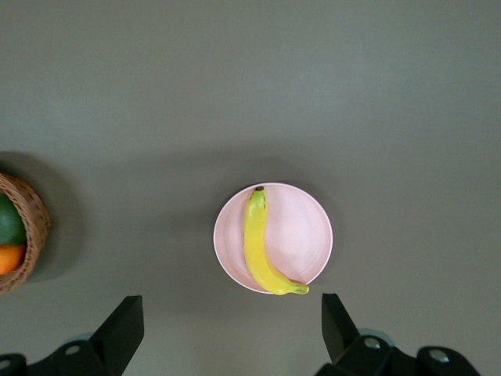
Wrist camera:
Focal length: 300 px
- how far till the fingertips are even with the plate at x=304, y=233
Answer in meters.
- 0.34 m
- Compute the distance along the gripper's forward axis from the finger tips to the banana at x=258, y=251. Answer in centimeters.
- 33 cm
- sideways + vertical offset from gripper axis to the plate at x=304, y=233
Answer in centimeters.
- right 10 cm, down 5 cm
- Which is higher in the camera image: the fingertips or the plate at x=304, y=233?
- the plate at x=304, y=233
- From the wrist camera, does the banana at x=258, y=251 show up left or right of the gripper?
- right
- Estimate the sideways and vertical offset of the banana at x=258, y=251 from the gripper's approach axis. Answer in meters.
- right 0.02 m, down 0.08 m
